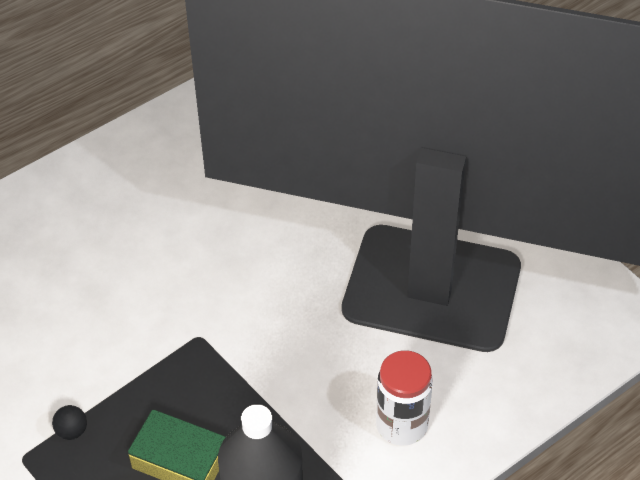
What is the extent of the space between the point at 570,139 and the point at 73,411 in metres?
0.684

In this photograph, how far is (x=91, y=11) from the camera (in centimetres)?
312.8

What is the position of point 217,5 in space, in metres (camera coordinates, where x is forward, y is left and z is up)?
(1.556, 0.116, 0.265)

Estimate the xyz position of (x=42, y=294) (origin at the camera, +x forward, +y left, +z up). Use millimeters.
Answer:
(1863, 375, -74)

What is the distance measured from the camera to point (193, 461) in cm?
165.3

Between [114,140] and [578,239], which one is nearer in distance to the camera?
[578,239]

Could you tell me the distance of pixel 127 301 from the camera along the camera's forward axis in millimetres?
1854

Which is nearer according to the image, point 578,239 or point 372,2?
point 372,2

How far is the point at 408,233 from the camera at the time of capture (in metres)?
1.909

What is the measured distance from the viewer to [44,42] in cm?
306.7

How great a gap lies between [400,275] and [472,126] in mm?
330

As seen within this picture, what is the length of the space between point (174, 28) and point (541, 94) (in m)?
1.694

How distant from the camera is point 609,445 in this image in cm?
241.8

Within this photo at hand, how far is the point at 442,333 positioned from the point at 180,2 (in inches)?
61.81

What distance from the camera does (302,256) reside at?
1.899m

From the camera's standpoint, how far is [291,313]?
183.9cm

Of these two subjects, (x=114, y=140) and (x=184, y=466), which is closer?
(x=184, y=466)
